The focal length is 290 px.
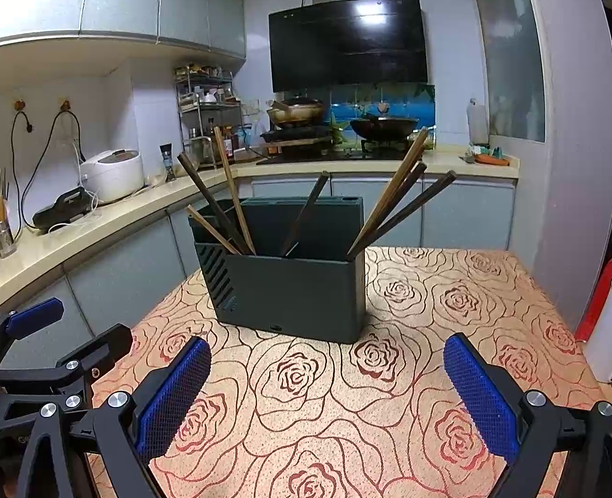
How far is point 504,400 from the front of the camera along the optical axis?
57 mm

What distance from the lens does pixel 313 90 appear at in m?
1.508

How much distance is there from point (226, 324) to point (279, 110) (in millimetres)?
1143

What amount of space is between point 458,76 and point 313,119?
0.839m

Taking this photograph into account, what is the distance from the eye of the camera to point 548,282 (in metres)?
0.720

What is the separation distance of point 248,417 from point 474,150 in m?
1.487

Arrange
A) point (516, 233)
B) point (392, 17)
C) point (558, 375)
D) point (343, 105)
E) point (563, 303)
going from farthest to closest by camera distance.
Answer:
point (343, 105) → point (392, 17) → point (516, 233) → point (563, 303) → point (558, 375)

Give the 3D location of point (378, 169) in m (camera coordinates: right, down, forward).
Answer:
(0.276, -0.306, 1.065)

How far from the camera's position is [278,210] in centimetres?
34.3

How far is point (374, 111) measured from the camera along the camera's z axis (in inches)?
57.24

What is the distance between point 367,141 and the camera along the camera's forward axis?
4.255 feet

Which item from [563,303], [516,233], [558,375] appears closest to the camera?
[558,375]

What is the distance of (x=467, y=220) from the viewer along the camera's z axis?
101.0 centimetres

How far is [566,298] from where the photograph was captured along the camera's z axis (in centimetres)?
70.7

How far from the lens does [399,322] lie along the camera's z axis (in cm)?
36.4

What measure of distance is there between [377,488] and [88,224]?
0.938 m

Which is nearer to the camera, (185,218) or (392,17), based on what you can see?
(185,218)

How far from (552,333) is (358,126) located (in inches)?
45.26

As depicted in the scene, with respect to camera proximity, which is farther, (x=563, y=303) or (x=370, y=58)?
(x=370, y=58)

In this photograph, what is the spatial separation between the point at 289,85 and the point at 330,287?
1472 millimetres

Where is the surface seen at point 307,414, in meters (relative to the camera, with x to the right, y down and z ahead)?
(-0.001, 0.161, 0.250)

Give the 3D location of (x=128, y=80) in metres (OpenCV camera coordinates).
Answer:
(-0.848, -0.790, 1.005)

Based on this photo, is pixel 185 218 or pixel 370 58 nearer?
pixel 185 218
